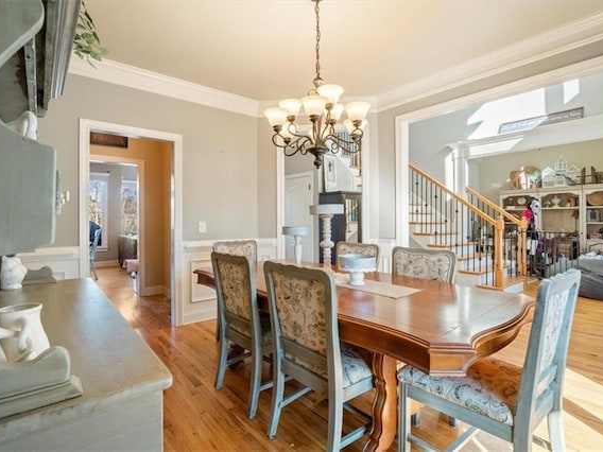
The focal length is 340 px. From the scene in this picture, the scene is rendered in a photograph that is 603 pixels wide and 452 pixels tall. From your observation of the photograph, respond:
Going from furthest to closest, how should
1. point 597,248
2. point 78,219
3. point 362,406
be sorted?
1. point 597,248
2. point 78,219
3. point 362,406

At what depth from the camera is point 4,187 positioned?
49 centimetres

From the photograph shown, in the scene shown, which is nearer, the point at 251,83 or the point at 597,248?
the point at 251,83

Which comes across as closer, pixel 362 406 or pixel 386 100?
pixel 362 406

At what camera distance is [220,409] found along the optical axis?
6.94ft

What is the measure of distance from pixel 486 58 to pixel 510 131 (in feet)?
15.5

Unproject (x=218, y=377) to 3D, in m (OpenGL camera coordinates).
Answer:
(-0.58, -1.06, -2.36)

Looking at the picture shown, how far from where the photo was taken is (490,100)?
11.0 ft

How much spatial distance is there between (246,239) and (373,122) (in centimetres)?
215

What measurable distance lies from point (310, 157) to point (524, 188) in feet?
17.9

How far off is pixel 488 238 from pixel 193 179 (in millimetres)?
6008

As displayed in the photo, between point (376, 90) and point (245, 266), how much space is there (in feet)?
9.78

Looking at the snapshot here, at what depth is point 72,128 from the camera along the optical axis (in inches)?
123

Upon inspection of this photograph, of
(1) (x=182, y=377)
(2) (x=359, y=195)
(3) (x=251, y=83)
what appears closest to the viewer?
(1) (x=182, y=377)

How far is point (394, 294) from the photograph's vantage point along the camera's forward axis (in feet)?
6.28

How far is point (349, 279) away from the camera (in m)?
2.31

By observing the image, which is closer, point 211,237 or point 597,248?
point 211,237

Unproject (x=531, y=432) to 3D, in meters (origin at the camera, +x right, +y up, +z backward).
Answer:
(0.84, -0.75, -1.26)

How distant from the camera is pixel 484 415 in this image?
1.34 m

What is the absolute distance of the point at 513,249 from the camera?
23.0 ft

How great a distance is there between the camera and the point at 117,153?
500cm

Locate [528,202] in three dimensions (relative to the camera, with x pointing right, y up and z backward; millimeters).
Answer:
(5177, 544, -7897)

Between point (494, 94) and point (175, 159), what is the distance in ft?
10.8
